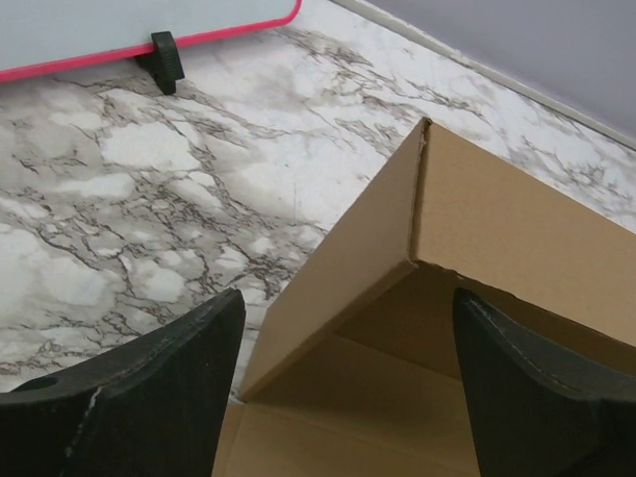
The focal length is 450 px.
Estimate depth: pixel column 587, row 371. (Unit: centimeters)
About 7.6 cm.
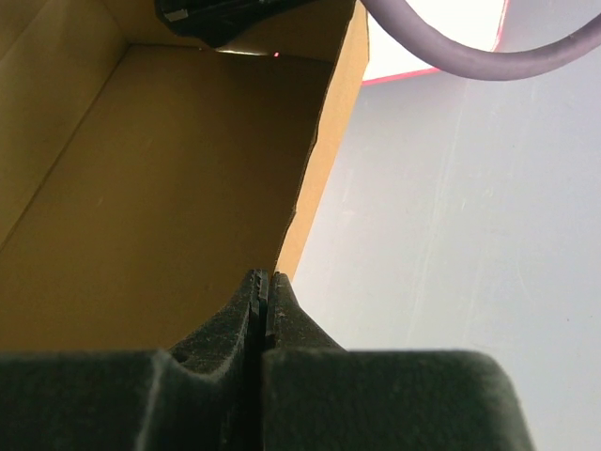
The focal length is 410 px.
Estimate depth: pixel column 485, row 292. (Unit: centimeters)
About 52.6 cm.
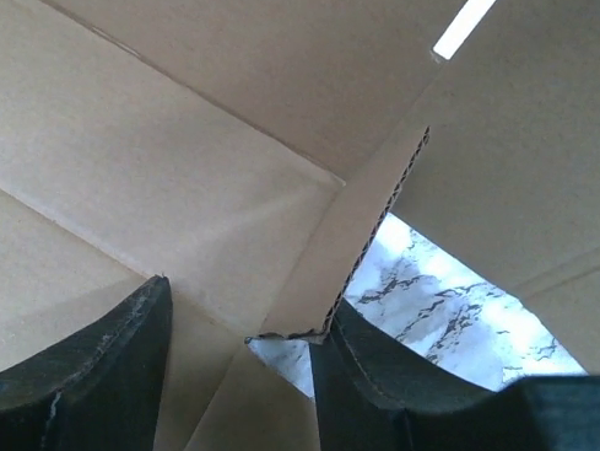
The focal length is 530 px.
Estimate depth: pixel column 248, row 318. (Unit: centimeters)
About 15.8 cm.
